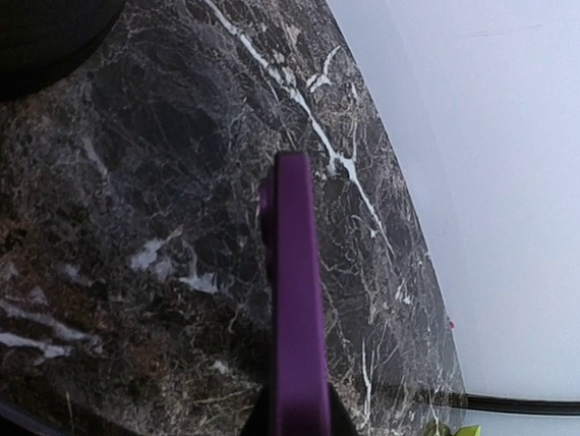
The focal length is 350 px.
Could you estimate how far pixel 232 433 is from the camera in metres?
0.149

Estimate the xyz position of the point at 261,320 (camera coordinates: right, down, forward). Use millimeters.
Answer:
(-15, 52, 171)

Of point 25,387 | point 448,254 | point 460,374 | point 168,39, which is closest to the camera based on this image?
point 25,387

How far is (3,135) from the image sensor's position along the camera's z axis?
8.3cm

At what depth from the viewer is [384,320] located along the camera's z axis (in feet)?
0.943

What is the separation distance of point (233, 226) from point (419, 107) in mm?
241

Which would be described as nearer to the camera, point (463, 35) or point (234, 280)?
point (234, 280)

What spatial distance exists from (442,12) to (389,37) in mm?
54

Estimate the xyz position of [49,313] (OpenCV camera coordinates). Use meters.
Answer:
(-0.079, 0.032, 0.093)

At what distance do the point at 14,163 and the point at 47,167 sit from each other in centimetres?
1.2

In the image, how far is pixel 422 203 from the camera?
1.291 ft

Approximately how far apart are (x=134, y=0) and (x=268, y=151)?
10.2cm

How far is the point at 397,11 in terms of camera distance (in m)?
0.255

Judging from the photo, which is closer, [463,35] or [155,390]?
[155,390]

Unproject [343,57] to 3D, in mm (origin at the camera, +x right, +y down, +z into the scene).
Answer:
(43, -129, 259)

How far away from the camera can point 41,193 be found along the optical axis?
9.4 centimetres

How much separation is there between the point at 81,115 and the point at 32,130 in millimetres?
20

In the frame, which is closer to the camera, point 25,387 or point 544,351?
point 25,387

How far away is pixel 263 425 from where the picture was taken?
68mm

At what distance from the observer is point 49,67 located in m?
0.085

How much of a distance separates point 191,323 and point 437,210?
33.6cm

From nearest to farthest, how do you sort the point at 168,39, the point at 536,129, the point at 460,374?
the point at 168,39
the point at 536,129
the point at 460,374

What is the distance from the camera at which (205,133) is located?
0.151 metres
